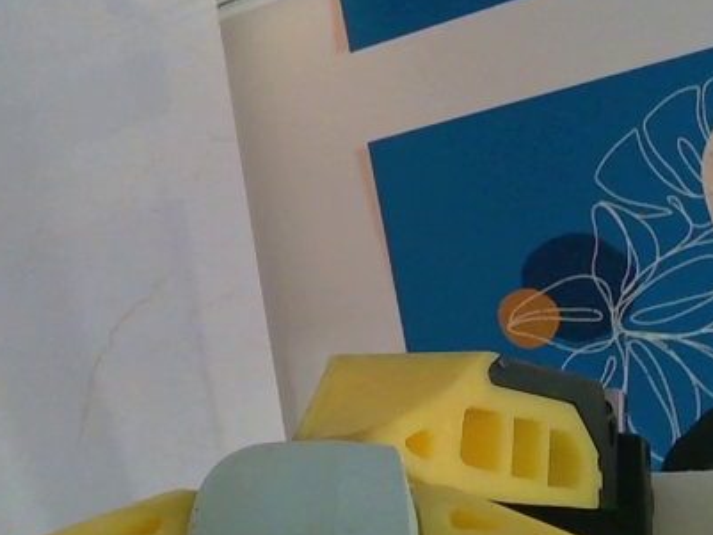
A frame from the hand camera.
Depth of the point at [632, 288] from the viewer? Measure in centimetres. 72.1 cm, roughly.
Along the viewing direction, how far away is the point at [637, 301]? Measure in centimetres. About 71.9 cm from the camera.
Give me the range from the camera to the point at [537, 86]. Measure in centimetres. 76.0 cm.
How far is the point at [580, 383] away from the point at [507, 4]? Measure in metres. Best guess: 0.709 m.
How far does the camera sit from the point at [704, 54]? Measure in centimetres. Maybe 71.8 cm.
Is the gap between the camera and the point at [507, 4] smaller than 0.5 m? no
